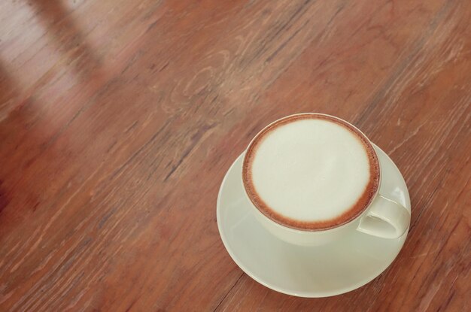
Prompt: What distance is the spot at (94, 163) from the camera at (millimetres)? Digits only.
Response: 651

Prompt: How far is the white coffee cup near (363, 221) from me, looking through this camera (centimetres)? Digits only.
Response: 54.0

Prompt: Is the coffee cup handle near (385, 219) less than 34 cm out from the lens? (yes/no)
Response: no

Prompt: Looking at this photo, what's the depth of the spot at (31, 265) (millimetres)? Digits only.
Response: 599

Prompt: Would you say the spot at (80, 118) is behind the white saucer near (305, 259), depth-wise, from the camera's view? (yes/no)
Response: yes

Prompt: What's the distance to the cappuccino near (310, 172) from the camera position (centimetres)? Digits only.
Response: 53.9

